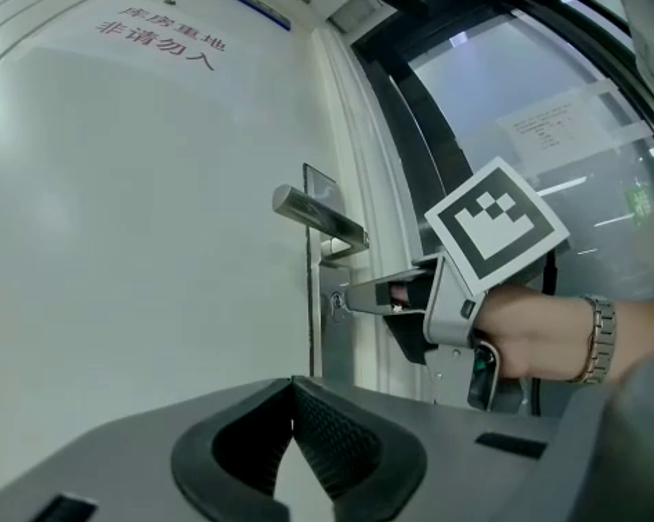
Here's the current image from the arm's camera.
Range to the spot at (401, 275)? A rough figure will do.
Answer:
I'd estimate 16 centimetres.
Range to the spot at (311, 94)? A rough figure will do.
Answer:
I'd estimate 39 centimetres.
Range to the spot at (208, 177)? A rough figure will do.
Answer:
I'd estimate 18 centimetres.
Range to the spot at (192, 97)? A rough figure will do.
Answer:
I'd estimate 18 centimetres.
Range to the spot at (151, 285)? A rough figure will do.
Answer:
I'd estimate 12 centimetres.
Range to the spot at (367, 398)? A rough figure will do.
Answer:
I'd estimate 8 centimetres.
Say how far the spot at (416, 130) is from the spot at (151, 285). A rough figure will do.
Answer:
Around 90 centimetres, point to point.
